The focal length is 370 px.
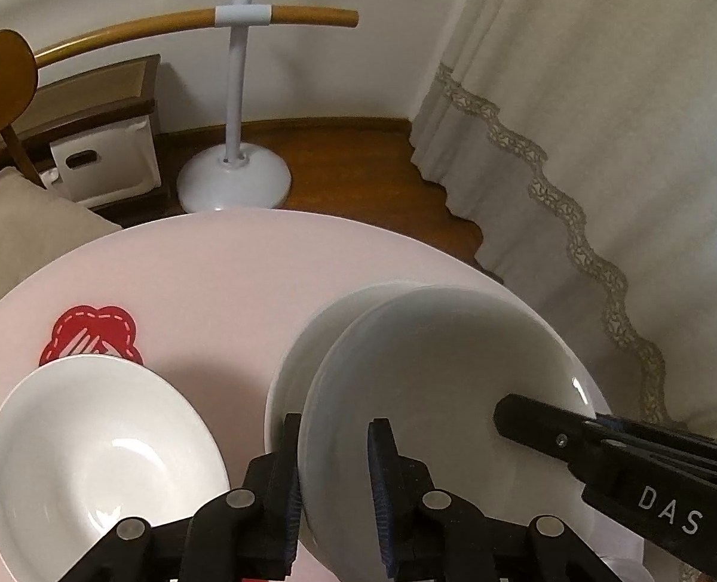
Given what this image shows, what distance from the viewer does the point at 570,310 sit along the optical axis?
0.947 meters

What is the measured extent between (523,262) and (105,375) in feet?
3.747

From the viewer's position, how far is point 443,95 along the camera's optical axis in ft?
3.851

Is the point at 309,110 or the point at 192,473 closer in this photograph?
the point at 192,473

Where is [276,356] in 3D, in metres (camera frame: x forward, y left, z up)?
(0.221, 0.050, -0.040)

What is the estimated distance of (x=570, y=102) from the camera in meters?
0.756

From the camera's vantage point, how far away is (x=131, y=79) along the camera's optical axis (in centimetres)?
78.8

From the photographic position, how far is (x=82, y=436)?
0.146 m

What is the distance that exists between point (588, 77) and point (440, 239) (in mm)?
746

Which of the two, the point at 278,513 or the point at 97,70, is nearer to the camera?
the point at 278,513

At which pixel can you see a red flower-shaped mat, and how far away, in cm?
(97, 329), 19.7 cm

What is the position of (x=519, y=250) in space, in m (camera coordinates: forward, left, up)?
(1.086, -0.501, 0.135)

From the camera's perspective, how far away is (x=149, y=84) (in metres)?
0.791

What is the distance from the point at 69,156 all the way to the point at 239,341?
100.9 cm

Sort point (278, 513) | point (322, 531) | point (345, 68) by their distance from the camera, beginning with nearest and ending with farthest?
point (278, 513) → point (322, 531) → point (345, 68)

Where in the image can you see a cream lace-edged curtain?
[605,156]

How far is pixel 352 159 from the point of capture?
138.2 centimetres

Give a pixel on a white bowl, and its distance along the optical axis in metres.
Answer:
(450, 395), 0.157 metres

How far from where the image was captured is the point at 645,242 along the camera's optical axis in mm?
675

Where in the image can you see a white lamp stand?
[235,174]

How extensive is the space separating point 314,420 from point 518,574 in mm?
71
